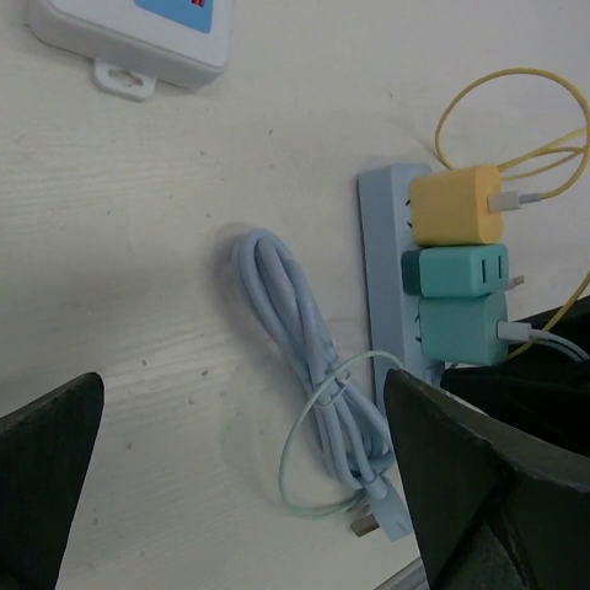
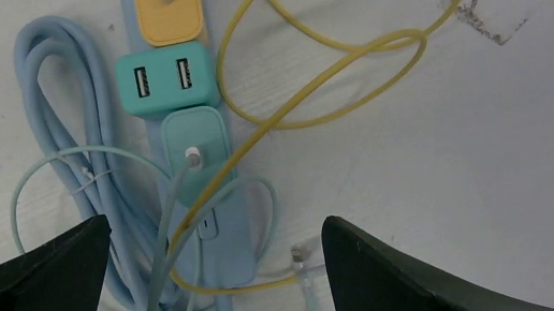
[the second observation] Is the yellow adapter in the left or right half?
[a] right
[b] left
b

